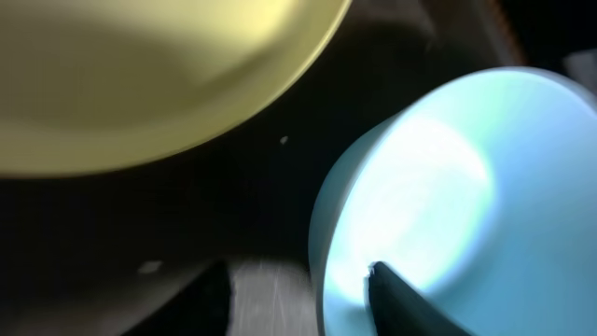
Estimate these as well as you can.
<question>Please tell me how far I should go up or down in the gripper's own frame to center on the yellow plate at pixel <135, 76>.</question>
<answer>5.6 cm up</answer>
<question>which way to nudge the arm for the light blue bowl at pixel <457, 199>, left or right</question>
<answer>right</answer>
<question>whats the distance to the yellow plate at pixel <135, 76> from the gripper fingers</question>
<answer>about 8.2 cm</answer>
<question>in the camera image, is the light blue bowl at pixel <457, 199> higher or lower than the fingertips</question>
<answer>higher</answer>
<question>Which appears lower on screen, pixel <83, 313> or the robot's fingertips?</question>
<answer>pixel <83, 313></answer>
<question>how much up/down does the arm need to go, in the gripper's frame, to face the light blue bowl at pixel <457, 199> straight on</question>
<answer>0.6 cm up</answer>
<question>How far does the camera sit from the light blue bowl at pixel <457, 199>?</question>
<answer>about 12.4 cm</answer>
